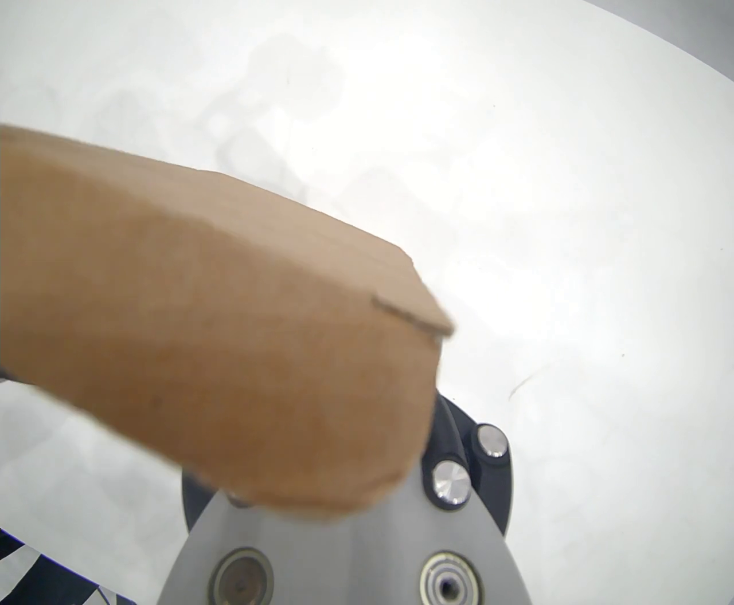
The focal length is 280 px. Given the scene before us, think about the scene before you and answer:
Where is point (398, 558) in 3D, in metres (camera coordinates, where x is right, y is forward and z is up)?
(0.008, 0.048, -0.049)

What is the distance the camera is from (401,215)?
193 mm

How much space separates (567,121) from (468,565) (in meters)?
0.259

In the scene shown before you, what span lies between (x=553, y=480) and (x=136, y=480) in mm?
326

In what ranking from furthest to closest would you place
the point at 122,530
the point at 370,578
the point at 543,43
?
the point at 122,530 → the point at 543,43 → the point at 370,578

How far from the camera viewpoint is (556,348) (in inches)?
7.62

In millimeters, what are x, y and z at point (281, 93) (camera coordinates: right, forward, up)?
(-53, 191, 143)

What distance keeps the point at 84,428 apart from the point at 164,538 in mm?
110

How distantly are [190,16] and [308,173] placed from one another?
0.152m

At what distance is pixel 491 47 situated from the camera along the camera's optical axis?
7.23 inches

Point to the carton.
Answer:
(217, 344)

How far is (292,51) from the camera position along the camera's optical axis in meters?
0.188

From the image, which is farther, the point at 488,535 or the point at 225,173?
the point at 225,173

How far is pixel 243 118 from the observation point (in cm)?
19.2

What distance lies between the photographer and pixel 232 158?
19.4 centimetres

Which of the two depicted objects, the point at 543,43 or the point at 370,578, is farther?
the point at 543,43

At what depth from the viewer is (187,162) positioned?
7.66 inches

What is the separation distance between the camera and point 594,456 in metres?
0.196
